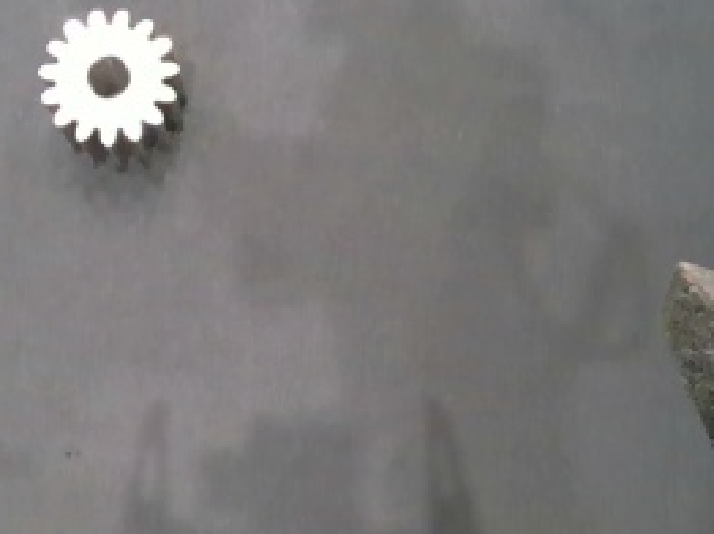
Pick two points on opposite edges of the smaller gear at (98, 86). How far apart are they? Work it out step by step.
Physical size ≈ 4.8 cm
Edges: (44, 93), (179, 76)
Size in pixels = √((179 - 44)² + (93 - 76)²) = 136 px
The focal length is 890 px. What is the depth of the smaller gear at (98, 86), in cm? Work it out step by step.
Depth = focal length × physical size / size in pixels = 890 × 4.8 / 136 = 31.4 cm
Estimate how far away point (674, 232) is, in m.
0.331
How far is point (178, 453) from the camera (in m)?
0.332
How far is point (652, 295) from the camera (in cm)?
33.0
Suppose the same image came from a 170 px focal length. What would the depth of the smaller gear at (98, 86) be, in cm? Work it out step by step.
Depth = focal length × physical size / size in pixels = 170 × 4.8 / 136 = 6.0 cm
